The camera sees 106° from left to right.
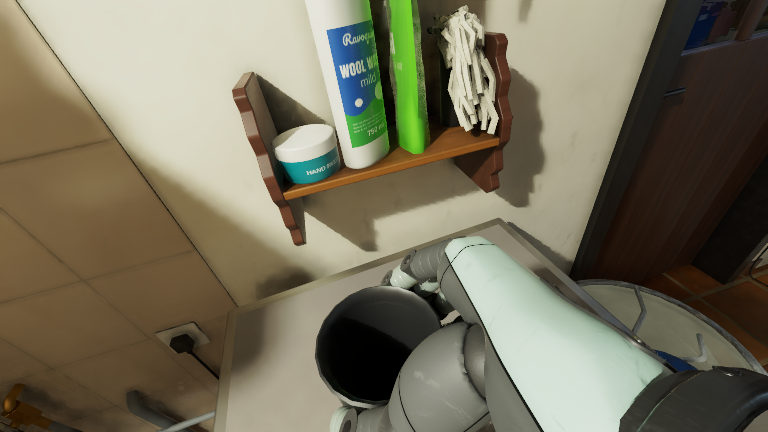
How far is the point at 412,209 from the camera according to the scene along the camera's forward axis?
2.146ft

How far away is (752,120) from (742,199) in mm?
430

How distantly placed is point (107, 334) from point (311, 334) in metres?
0.485

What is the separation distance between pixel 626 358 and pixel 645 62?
795 mm

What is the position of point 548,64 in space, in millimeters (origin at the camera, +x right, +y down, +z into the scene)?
(307, -283, 547)

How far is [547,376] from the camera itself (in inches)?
2.60

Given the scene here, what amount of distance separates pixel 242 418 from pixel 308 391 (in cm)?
9.2

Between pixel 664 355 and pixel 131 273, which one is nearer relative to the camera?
pixel 664 355

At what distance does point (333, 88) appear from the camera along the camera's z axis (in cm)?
34.5

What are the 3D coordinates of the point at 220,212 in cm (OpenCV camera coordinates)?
(-30.1, -0.6, 54.0)

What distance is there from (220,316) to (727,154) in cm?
169.9

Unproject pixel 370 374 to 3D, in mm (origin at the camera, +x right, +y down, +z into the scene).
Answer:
(-11, 125, 232)

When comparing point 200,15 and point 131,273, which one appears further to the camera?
point 131,273

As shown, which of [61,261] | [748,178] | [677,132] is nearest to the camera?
[61,261]

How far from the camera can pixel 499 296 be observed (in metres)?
0.092

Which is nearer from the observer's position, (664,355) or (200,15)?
(664,355)

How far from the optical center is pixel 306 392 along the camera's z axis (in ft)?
1.372

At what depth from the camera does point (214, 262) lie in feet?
1.955

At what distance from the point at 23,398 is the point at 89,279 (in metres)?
0.411

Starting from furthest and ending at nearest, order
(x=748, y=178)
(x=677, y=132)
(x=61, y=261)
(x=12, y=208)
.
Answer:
(x=748, y=178) > (x=677, y=132) > (x=61, y=261) > (x=12, y=208)

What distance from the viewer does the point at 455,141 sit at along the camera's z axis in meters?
0.439

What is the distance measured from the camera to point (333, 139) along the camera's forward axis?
15.38 inches

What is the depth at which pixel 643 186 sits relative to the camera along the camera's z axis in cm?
101.8
